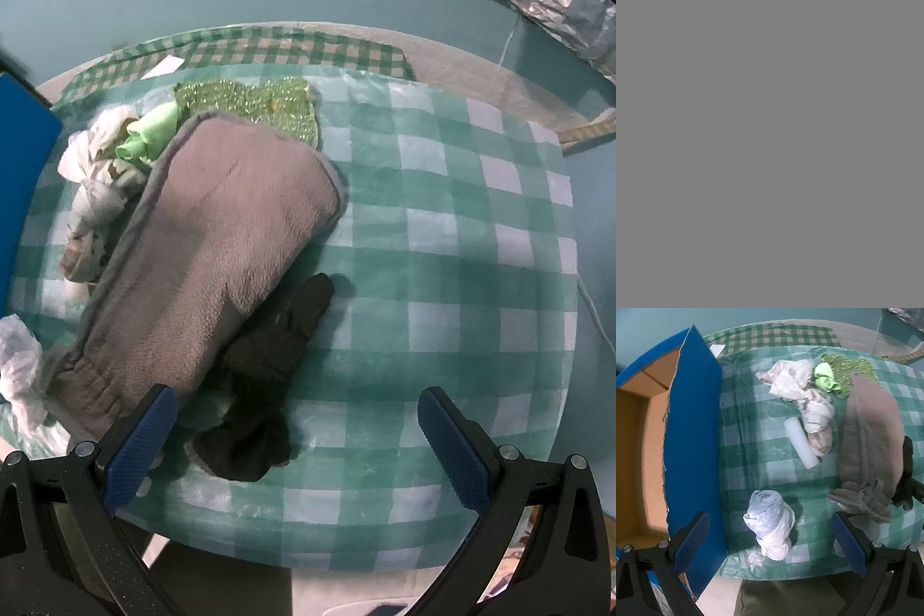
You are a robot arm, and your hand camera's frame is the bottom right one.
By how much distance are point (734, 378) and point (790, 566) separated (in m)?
0.304

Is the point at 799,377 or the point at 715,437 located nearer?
the point at 799,377

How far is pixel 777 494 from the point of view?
0.502 feet

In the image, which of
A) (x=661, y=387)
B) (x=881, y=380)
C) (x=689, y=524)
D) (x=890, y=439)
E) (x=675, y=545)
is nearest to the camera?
(x=675, y=545)

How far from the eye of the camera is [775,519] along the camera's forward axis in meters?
0.143

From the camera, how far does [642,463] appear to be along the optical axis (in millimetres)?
217

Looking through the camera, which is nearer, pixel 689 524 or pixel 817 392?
pixel 689 524

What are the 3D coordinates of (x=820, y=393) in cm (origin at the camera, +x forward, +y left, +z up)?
(17.2, -6.5, 9.0)

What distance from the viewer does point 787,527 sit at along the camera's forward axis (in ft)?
0.498

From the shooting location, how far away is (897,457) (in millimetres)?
139

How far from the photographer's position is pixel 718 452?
7.99 inches

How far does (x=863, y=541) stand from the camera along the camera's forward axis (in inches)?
2.53

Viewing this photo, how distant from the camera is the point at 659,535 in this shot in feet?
0.658

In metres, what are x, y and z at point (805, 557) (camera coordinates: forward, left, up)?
(0.179, -0.052, -0.137)

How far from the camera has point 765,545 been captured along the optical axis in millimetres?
152

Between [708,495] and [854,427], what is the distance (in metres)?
0.195

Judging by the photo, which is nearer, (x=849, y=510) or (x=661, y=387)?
(x=849, y=510)

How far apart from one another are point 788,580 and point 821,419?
23.2cm

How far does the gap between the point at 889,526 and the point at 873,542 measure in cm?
18.0

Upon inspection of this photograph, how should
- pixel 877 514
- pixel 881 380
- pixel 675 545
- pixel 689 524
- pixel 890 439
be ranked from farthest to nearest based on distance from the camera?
pixel 881 380, pixel 890 439, pixel 877 514, pixel 689 524, pixel 675 545

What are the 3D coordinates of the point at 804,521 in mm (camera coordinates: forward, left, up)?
(184, -47, -79)

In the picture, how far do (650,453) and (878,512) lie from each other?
359 millimetres

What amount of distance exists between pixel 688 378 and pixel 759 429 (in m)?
0.115
